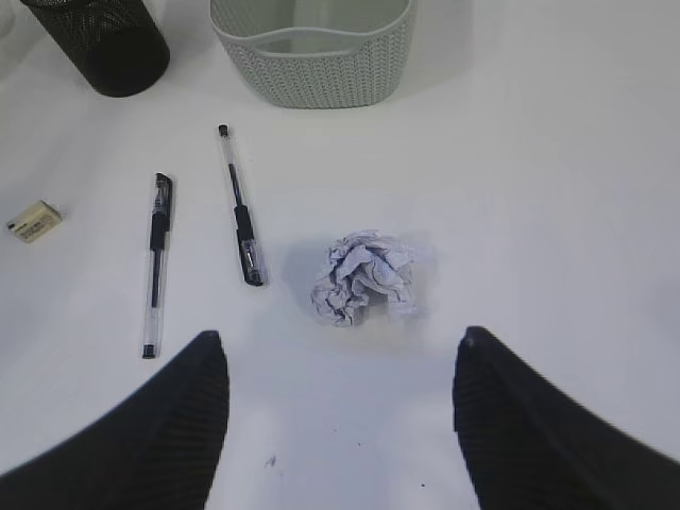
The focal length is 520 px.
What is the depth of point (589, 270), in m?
0.353
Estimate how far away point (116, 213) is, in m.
0.424
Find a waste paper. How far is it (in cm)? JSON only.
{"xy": [364, 276], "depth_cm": 33.2}
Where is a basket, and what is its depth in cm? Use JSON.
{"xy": [312, 63], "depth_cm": 37.1}
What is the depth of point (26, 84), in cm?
49.8
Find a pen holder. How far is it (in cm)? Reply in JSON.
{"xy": [102, 41], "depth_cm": 42.8}
